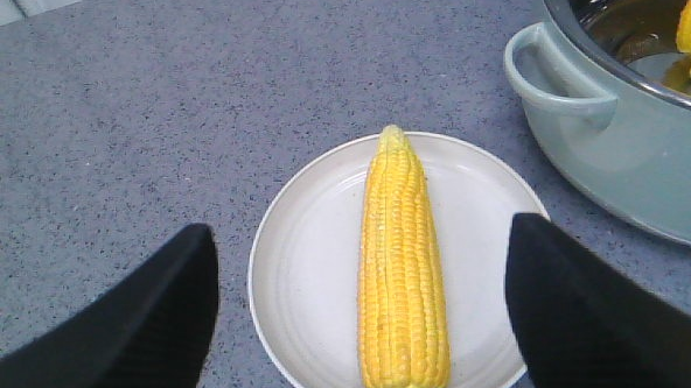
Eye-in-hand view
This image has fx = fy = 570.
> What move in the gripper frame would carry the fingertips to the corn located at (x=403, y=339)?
2.5 centimeters right / 15.6 centimeters down / 14.1 centimeters forward.
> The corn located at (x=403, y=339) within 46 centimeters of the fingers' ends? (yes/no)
Yes.
